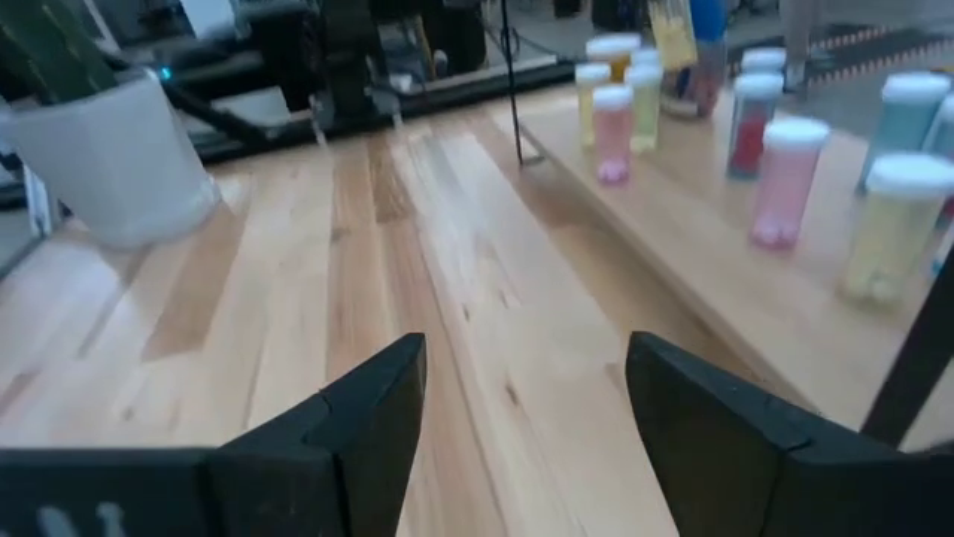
Up or down, and how much, to bring the fingers in line with the white cap at column 913, row 176 in the wrist camera picture (centimetres)?
Answer: 2.6 up
How far must the fingertips go to be at the pink bottle at column 796, row 134 (centimetres)? Just the number.
Answer: 19.4
My fingers vs the white cap at column 913, row 176: how far apart, left to right (centimetres)?
Answer: 15.0 right
Project the fingertip-to-white cap at column 913, row 176 vector onto the approach axis: how long is it (centimetres)? Just the number.
Answer: 8.5
